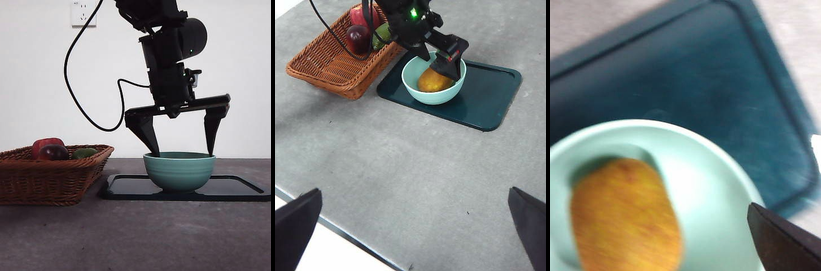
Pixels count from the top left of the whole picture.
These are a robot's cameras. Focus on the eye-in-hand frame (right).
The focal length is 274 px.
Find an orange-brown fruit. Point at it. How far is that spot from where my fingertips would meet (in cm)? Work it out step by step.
Where the fingertips would meet: at (649, 211), depth ~ 12.3 cm
Orange-brown fruit: at (624, 224), depth ~ 13.3 cm
Ahead = object depth - fingertip depth = 13.3 - 12.3 = 1.0 cm
Right of the fingertips ~ -1.2 cm
Down from the fingertips ~ 0.8 cm
Total distance = sqrt(ahead**2 + right**2 + down**2) = sqrt(1.0**2 + (-1.2)**2 + 0.8**2) = 1.8 cm
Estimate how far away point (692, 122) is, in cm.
18.5
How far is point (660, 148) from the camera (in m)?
0.154
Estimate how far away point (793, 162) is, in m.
0.189
